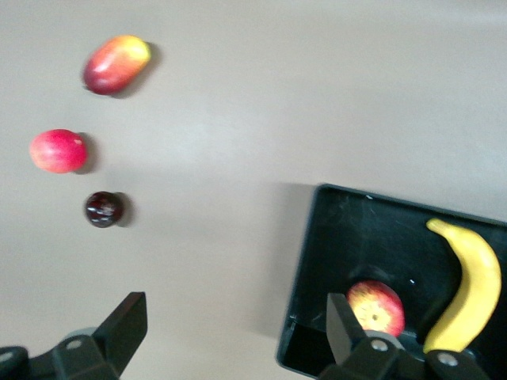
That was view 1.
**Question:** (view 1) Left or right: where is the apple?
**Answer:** right

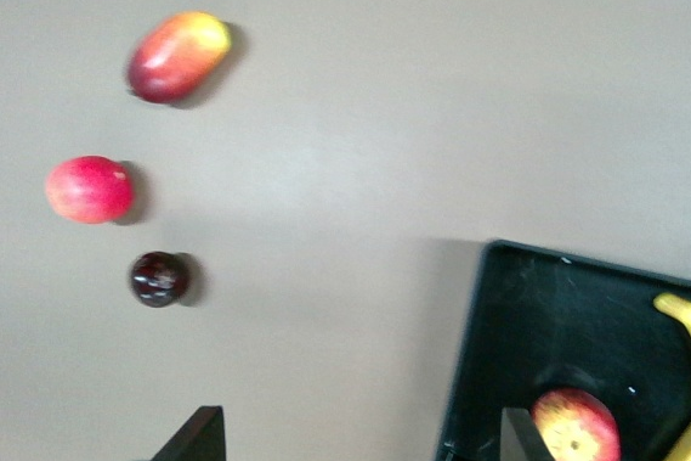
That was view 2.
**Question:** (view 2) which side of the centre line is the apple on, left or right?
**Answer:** right

